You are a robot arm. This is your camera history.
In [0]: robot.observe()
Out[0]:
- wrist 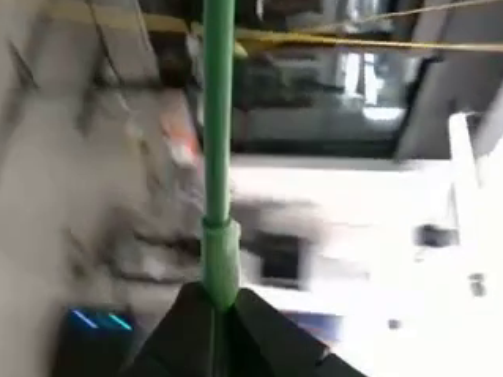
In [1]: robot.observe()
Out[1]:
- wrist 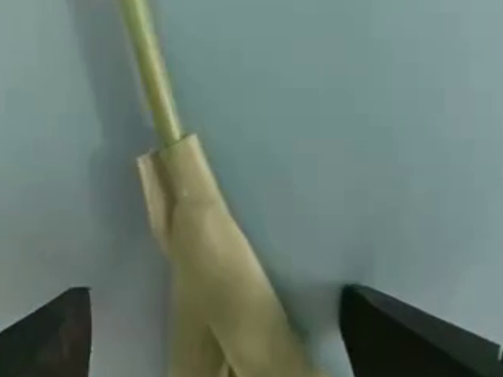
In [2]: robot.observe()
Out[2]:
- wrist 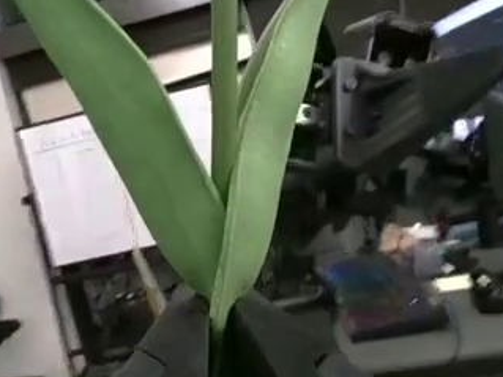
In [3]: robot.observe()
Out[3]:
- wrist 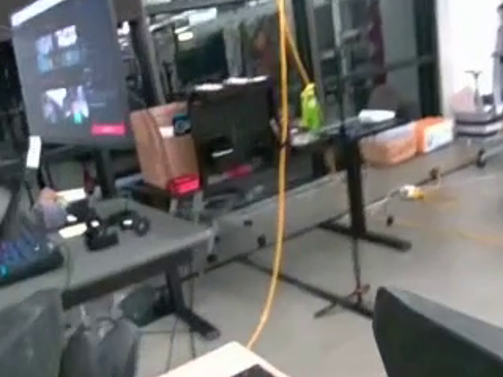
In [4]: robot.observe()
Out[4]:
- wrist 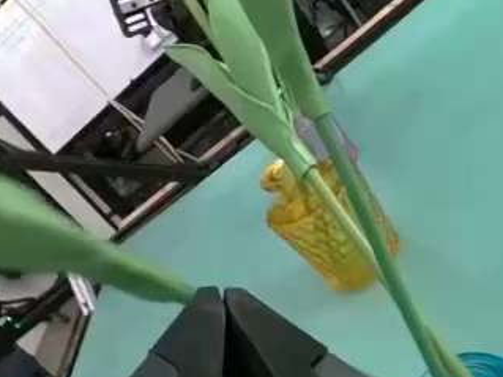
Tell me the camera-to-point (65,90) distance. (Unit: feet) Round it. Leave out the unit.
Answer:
10
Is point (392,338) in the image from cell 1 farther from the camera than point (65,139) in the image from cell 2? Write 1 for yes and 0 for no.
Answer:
0
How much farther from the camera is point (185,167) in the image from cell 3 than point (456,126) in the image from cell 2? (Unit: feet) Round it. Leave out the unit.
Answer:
7
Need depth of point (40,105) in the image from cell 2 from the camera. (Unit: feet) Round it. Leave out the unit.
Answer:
10
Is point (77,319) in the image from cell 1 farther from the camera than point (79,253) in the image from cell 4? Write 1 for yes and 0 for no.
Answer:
0
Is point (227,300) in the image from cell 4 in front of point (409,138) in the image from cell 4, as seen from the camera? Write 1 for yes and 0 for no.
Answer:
1
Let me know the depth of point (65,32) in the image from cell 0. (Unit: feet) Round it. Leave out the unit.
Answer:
10
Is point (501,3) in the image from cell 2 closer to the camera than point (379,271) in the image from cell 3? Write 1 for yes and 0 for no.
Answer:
1
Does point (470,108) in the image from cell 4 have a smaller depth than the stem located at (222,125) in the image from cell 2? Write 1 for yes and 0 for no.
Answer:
0
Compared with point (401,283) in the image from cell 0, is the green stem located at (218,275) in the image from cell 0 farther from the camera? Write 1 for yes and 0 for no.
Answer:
0
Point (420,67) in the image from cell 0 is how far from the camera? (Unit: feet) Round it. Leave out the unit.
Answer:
14
